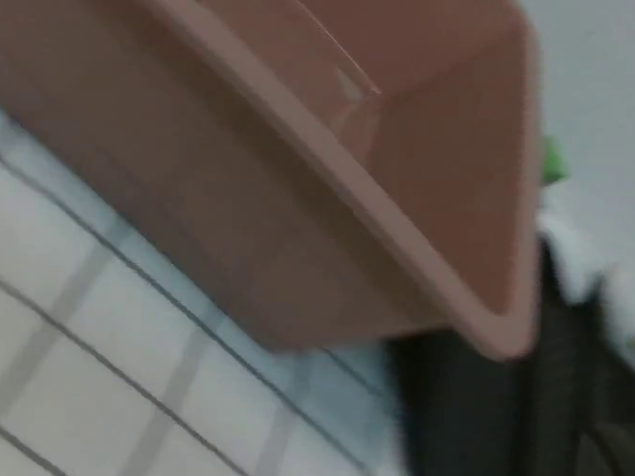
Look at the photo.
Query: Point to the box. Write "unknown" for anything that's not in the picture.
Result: column 289, row 208
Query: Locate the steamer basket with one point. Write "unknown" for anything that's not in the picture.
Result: unknown
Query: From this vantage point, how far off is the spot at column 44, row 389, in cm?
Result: roughly 22.7 cm
